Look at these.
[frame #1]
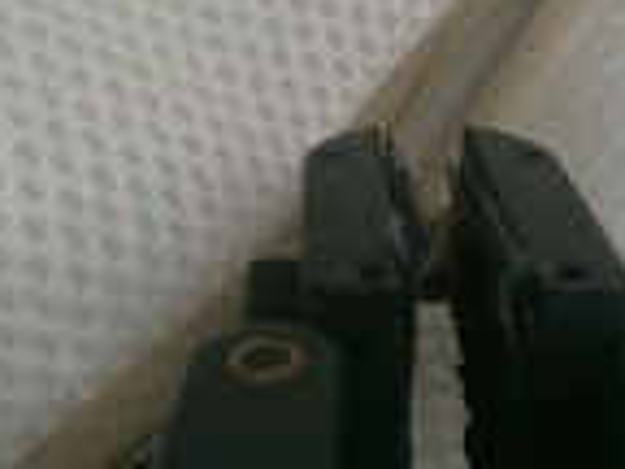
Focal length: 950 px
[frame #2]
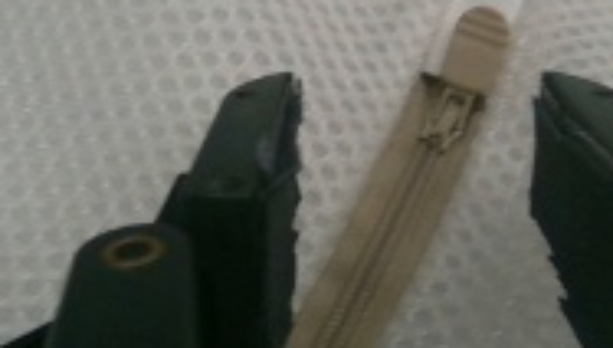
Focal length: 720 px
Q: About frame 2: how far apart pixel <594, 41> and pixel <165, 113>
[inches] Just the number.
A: 3
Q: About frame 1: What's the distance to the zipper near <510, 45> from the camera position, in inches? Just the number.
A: 4
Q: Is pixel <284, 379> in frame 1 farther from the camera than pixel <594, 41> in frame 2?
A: no
